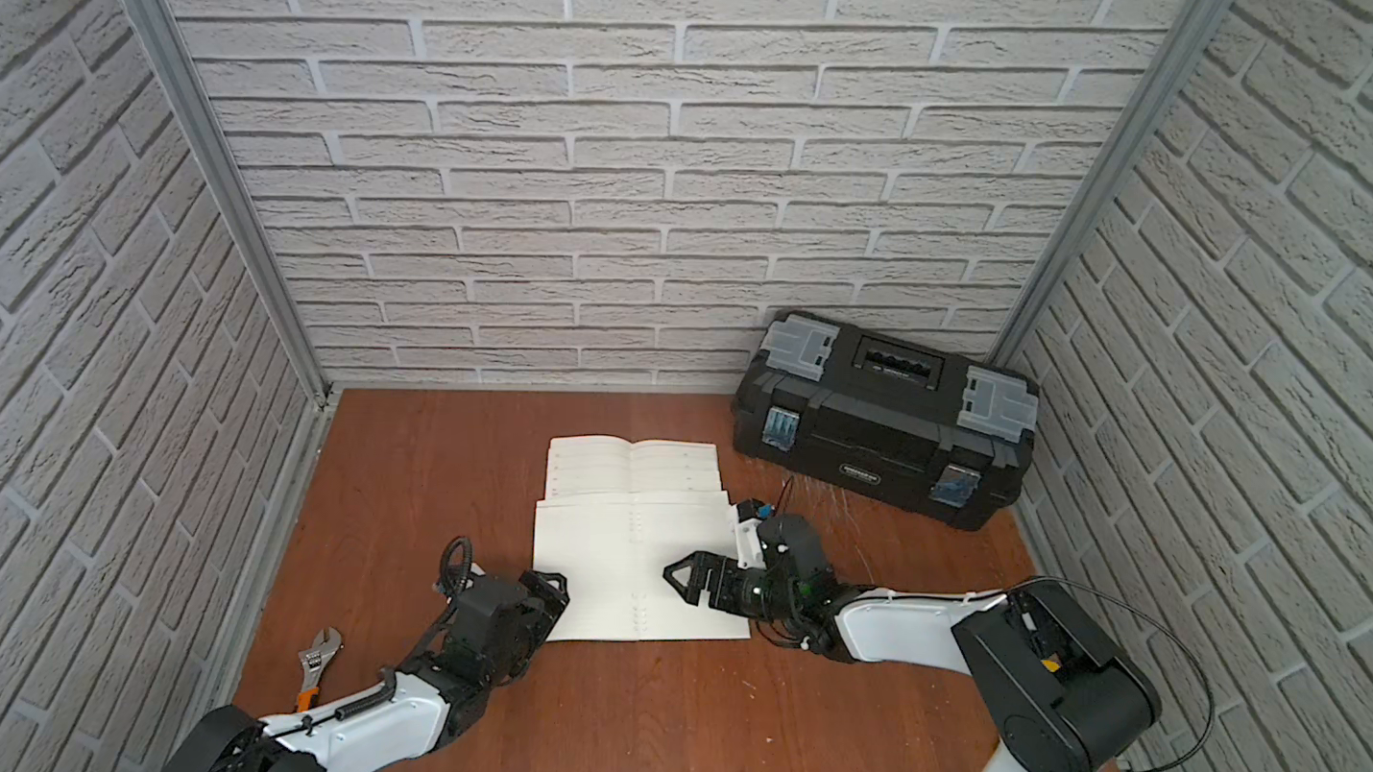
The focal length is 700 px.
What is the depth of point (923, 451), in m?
0.95
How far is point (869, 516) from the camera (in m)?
1.07
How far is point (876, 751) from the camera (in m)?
0.85
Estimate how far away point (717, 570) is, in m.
0.84
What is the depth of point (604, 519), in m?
1.03
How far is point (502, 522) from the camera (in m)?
1.06
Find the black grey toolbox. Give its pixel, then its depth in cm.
(930, 434), 94.9 cm
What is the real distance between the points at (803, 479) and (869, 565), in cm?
17.3
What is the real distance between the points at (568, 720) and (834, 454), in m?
0.52
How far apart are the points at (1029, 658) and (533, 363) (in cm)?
90.7
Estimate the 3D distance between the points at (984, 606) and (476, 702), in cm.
45.4
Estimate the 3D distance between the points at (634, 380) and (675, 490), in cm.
27.8
